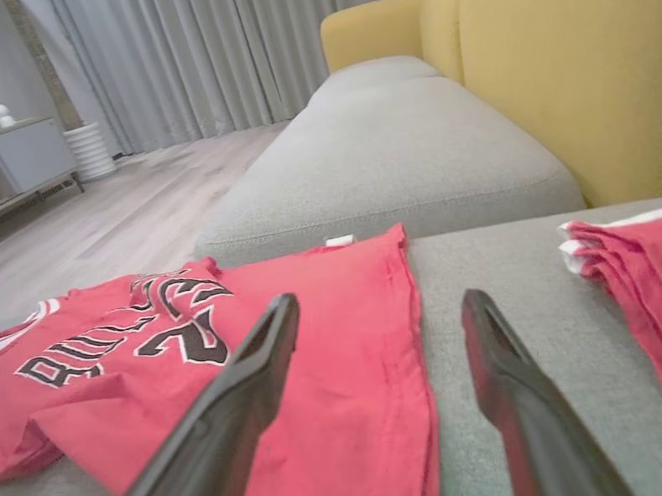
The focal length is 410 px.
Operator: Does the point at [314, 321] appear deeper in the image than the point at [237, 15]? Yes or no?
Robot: No
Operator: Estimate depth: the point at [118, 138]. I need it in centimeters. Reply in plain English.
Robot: Relative to the camera, the point at [118, 138] sits at a depth of 379.4cm.
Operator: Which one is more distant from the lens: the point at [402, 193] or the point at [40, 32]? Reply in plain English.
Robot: Comparing the point at [40, 32] and the point at [402, 193], the more distant object is the point at [40, 32].
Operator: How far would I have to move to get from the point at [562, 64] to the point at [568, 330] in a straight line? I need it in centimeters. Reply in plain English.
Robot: The direct distance between the point at [562, 64] and the point at [568, 330] works out to 55.0cm.
